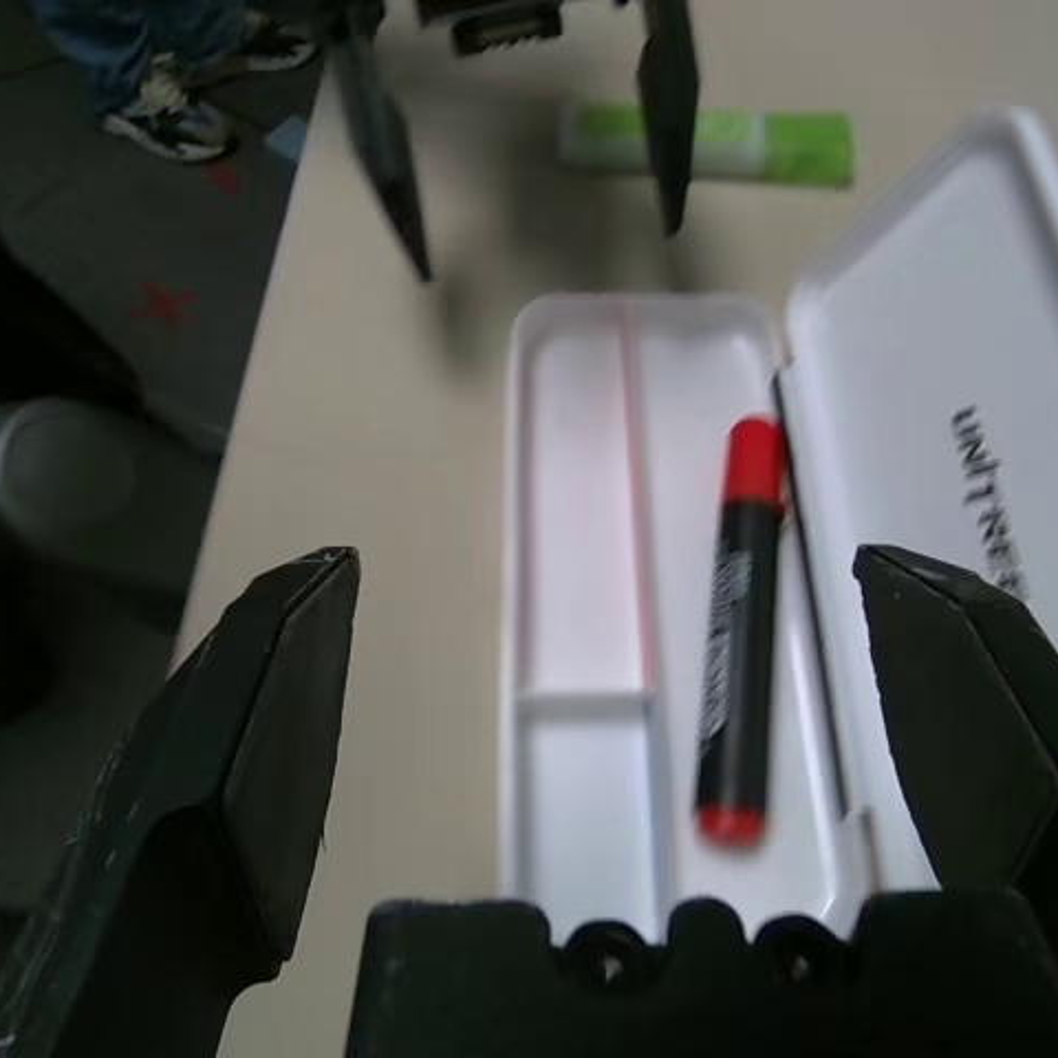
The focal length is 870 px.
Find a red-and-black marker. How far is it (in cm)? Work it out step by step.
Location: (732, 787)
Endpoints: (710, 629), (772, 633)
Apparent span = sqrt((772 - 710)^2 + (633 - 629)^2) = 62 px
True span ≈ 1.6 cm
Distance from the camera = focal length * true span / apparent span = 870 * 1.6 / 62 = 22.5 cm
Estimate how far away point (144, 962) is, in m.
0.074
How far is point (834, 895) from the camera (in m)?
0.213
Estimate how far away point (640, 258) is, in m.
0.318
